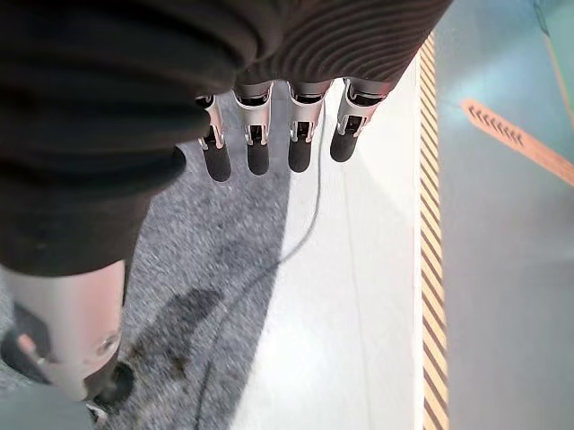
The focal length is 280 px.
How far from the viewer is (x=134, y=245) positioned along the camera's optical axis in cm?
7.3

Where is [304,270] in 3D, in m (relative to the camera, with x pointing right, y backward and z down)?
(0.073, -0.678, 0.103)

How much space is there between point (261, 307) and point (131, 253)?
552 mm

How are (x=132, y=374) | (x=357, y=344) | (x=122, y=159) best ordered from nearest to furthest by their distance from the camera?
1. (x=122, y=159)
2. (x=132, y=374)
3. (x=357, y=344)

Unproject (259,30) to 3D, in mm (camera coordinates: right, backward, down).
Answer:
(-3, -63, -44)

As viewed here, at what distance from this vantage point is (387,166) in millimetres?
946

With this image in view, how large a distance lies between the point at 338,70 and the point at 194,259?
532 mm

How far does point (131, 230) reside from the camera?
0.066m

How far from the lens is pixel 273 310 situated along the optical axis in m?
0.608

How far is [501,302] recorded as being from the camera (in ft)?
2.939

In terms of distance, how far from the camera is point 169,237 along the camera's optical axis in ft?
1.874

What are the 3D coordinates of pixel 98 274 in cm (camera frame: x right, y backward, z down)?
(-3.8, -6.1, 1.0)

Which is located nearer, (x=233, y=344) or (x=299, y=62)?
(x=299, y=62)

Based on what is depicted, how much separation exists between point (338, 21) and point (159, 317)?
54.5cm

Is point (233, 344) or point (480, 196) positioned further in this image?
point (480, 196)

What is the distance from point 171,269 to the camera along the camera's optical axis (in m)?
0.555

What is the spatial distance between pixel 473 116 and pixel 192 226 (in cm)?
135.7

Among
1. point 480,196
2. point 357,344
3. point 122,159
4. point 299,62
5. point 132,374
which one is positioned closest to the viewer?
point 122,159

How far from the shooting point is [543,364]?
0.859 metres

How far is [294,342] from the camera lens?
601 mm

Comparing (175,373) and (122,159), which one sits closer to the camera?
(122,159)

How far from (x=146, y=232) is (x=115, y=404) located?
0.294 metres

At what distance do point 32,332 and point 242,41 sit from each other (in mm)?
74
